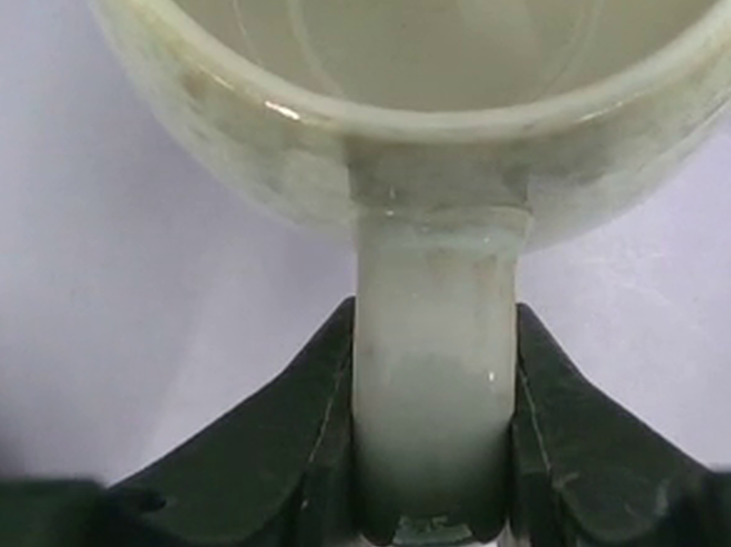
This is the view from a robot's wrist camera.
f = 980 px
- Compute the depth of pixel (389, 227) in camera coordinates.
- Depth: 102 mm.
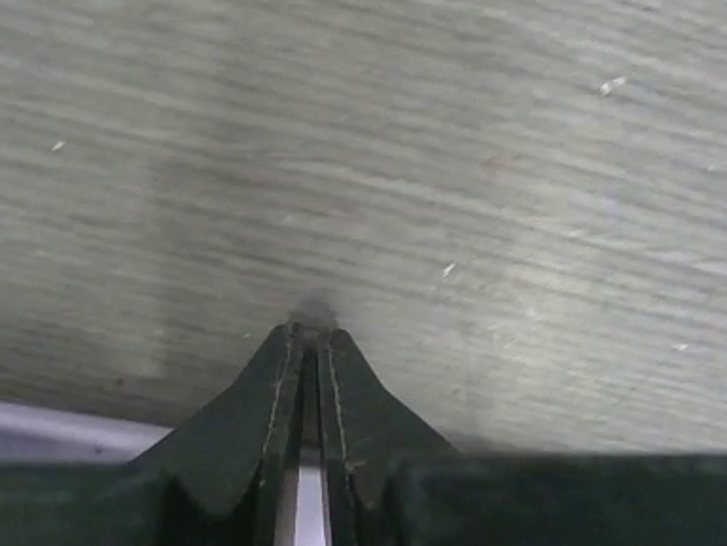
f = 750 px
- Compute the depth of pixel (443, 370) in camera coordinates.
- Depth: 156 mm.
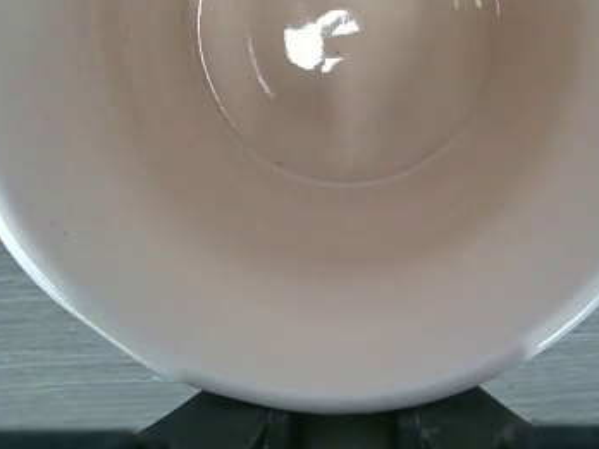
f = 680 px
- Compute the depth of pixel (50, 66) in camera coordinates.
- Depth: 94 mm.
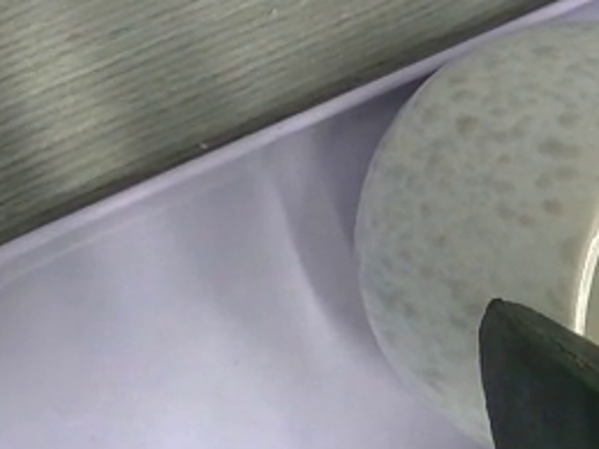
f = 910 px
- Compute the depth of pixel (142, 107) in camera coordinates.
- Depth: 204 mm.
